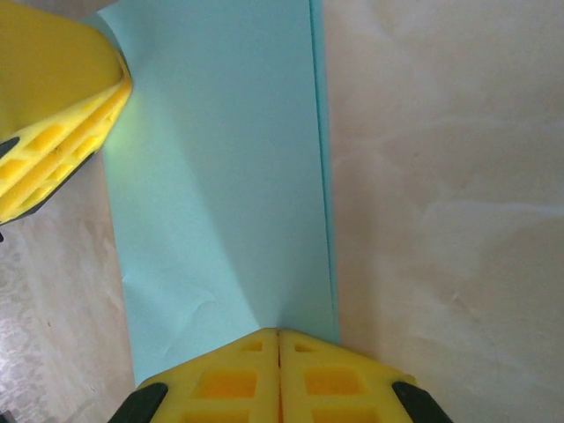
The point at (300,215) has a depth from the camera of 77mm.
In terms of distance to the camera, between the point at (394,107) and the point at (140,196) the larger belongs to the point at (140,196).
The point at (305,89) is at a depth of 70mm.
